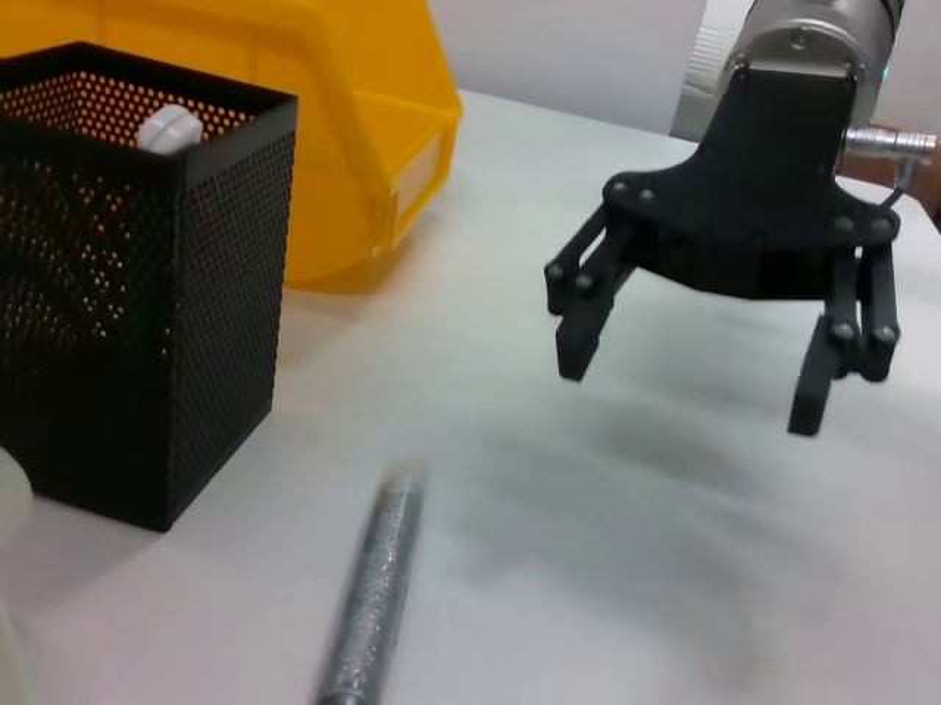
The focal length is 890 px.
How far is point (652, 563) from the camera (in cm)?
27.9
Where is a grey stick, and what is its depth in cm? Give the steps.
Pixel: (371, 589)
Edges: (350, 580), (406, 595)
Size in pixels = sqrt((406 - 350)^2 + (595 - 580)^2) = 58 px
True size ≈ 1.5 cm
Depth = focal length * true size / size in pixels = 890 * 1.5 / 58 = 23.0 cm
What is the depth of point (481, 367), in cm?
36.6
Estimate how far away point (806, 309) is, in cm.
47.7
